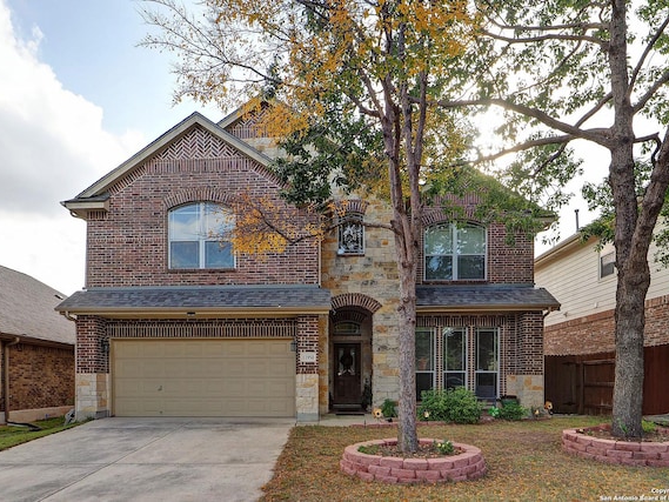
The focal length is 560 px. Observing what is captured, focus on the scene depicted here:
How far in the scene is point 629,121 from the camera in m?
9.88

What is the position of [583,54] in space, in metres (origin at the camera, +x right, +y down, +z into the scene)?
(5.36, -4.23, 12.22)

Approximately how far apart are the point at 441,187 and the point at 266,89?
3.85 m

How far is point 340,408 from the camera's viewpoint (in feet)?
52.6

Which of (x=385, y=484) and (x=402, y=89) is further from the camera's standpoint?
(x=402, y=89)

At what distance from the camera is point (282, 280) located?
14.3m

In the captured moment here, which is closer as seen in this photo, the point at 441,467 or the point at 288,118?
the point at 441,467

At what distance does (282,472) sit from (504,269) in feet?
31.4

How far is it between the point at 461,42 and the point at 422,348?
873cm

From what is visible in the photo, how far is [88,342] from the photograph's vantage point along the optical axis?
14.2 m

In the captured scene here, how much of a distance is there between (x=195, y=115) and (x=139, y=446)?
27.3ft

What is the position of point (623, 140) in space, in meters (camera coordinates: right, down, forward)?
(5.00, -1.91, 9.83)

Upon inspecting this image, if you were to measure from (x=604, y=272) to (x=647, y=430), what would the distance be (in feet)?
34.0

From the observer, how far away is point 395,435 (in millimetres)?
11532

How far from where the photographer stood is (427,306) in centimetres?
1484

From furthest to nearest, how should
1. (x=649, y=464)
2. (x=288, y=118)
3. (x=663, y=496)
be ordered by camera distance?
(x=288, y=118), (x=649, y=464), (x=663, y=496)

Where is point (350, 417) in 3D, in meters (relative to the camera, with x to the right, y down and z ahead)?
(0.42, 4.29, 14.48)

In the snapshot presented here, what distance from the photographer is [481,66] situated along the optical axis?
37.7 ft

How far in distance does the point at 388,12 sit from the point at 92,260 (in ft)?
33.2

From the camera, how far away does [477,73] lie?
11.5 m

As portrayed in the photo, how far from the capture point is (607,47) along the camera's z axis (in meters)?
10.4

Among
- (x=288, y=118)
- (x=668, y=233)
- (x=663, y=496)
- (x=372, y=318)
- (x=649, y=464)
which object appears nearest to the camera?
(x=663, y=496)
